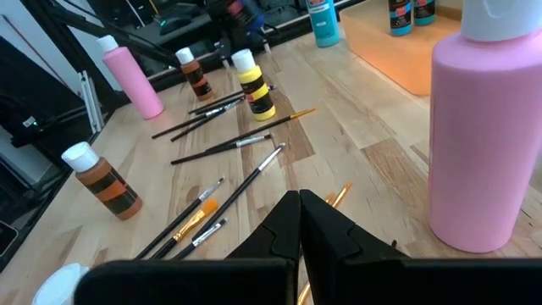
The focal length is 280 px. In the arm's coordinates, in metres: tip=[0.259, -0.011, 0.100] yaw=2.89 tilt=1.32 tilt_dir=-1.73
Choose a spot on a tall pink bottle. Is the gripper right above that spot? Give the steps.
Tall pink bottle: pixel (486, 92)
Where the gripper would land: below the picture
Error right in the picture ≈ 0.086 m
Error up in the picture ≈ 0.034 m
Picture right, in the arm's axes = (cos(yaw), sin(yaw)) = (cos(2.89), sin(2.89)) = (-0.969, 0.249)
Picture up, in the arm's axes = (-sin(yaw), cos(yaw)) = (-0.249, -0.969)
Move = error right × picture right + error up × picture up = 0.086 × (-0.969, 0.249) + 0.034 × (-0.249, -0.969) = (-0.092, -0.012) m
New position = tip + move = (0.259, -0.011) + (-0.092, -0.012) = (0.167, -0.023) m
Length of the move = √((-0.092)² + (-0.012)²) = 0.093 m
Lined up (within 0.02 m)? 0.093 ≥ 0.02, so no
